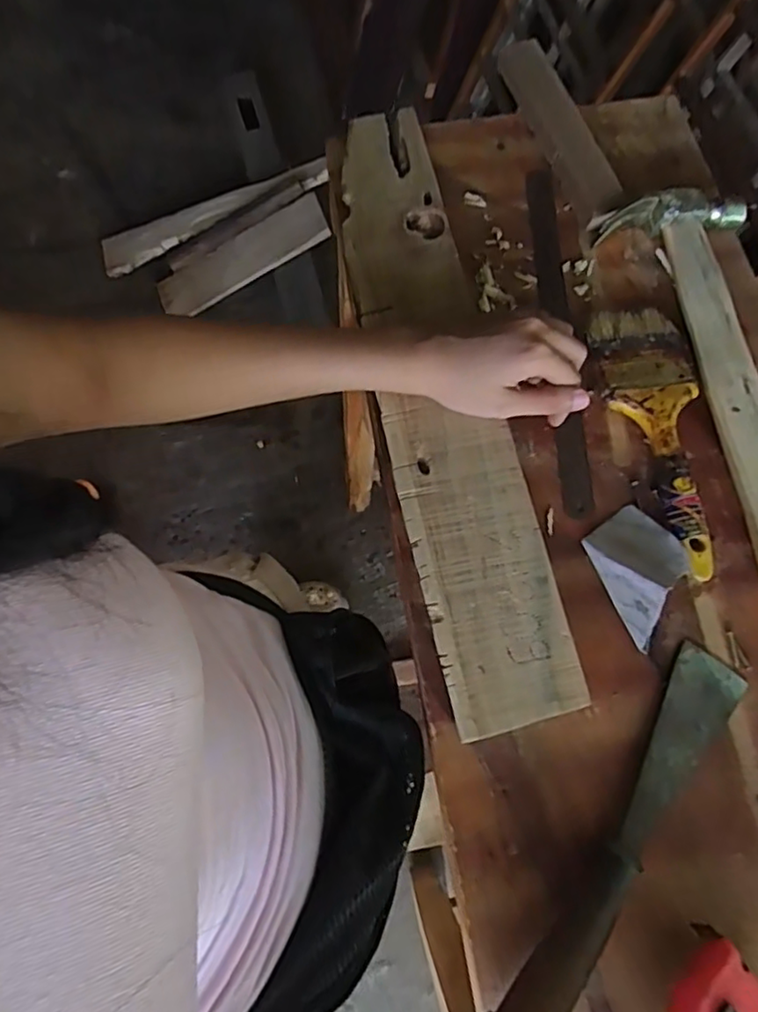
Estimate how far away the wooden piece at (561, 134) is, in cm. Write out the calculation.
Edges: (513, 42), (604, 212)
True size parallel to the image plane ≈ 16.5 cm
Size in the image = √((604 − 513)² + (212 − 42)²) = 193 px
Focal length ≈ 620 px
Distance from the camera = focal length × true size ÷ size in the image = 620 × 16.5 ÷ 193 = 53.0 cm
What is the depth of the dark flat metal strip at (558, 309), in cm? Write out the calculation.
Edges: (534, 169), (580, 518)
True size parallel to the image plane ≈ 27.4 cm
Size in the image = √((580 − 534)² + (518 − 169)²) = 352 px
Distance from the camera = focal length × true size ÷ size in the image = 620 × 27.4 ÷ 352 = 48.3 cm
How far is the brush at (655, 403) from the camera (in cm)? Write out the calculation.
Edges: (629, 310), (698, 582)
True size parallel to the image plane ≈ 19.9 cm
Size in the image = √((698 − 629)² + (582 − 310)²) = 281 px
Distance from the camera = focal length × true size ÷ size in the image = 620 × 19.9 ÷ 281 = 43.9 cm
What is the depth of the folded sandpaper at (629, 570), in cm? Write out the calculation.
Edges: (587, 535), (648, 647)
True size parallel to the image plane ≈ 8.4 cm
Size in the image = √((648 − 587)² + (647 − 535)²) = 128 px
Distance from the camera = focal length × true size ÷ size in the image = 620 × 8.4 ÷ 128 = 40.7 cm
